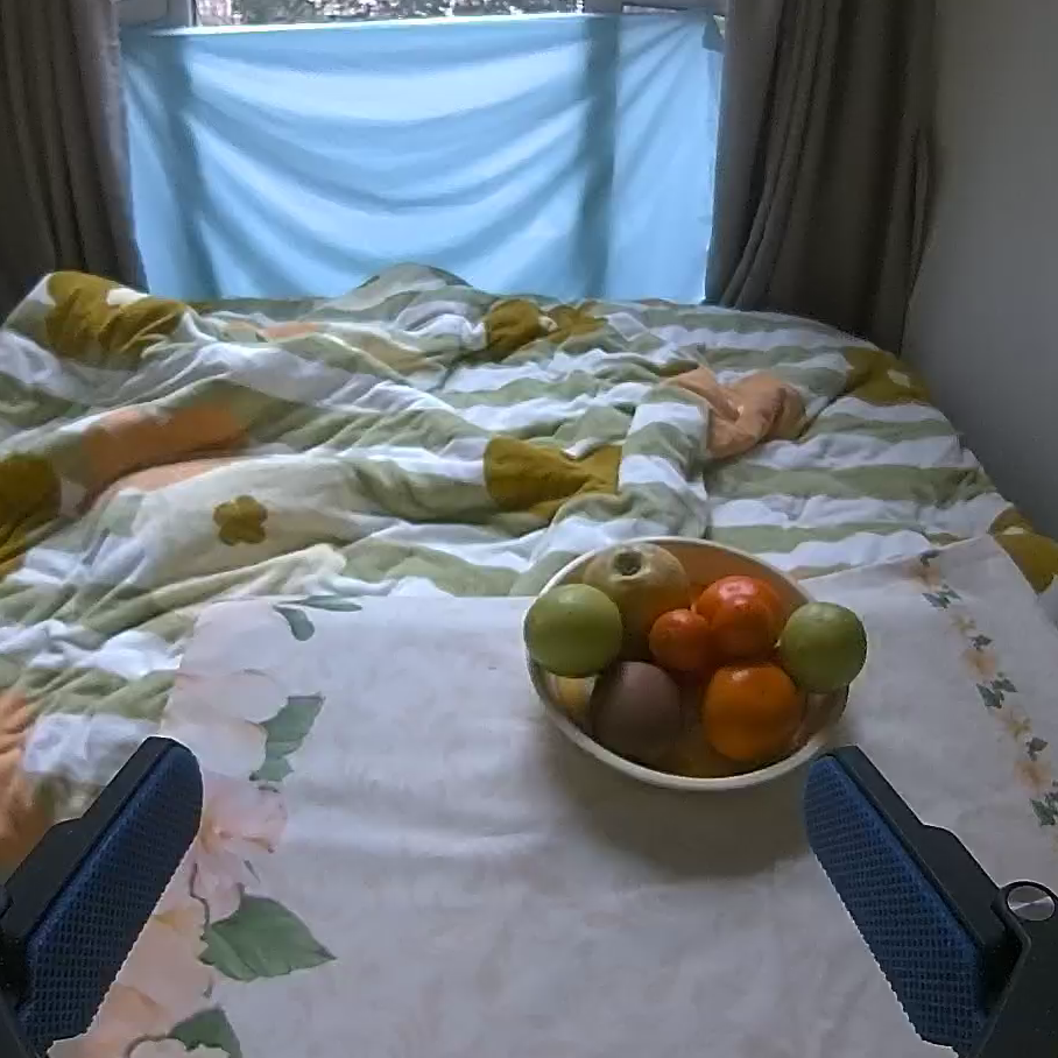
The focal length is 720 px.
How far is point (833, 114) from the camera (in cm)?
118.4
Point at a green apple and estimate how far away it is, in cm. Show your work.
Location: (571, 625)
Edges: (523, 630), (622, 630)
Size in the image = 622 - 523 = 99 px
Real size ≈ 5.5 cm
Distance = focal length * real size / size in the image = 720 * 5.5 / 99 = 40.0 cm
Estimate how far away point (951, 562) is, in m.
0.523
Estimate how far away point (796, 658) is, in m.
0.381
